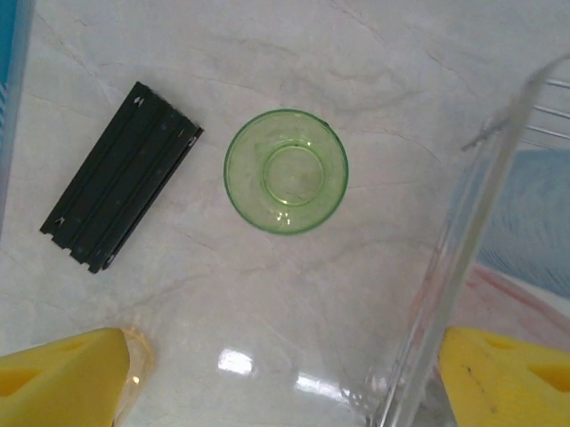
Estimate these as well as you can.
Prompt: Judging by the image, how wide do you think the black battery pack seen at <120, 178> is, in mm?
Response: About 61 mm, judging by the image.

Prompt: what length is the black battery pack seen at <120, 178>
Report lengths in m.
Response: I'd guess 0.145 m.

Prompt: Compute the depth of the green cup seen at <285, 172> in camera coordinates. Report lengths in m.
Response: About 0.281 m.

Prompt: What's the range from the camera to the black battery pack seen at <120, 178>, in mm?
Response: Approximately 276 mm.

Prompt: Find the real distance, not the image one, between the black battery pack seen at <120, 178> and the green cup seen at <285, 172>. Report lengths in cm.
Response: Estimated: 13.1 cm.

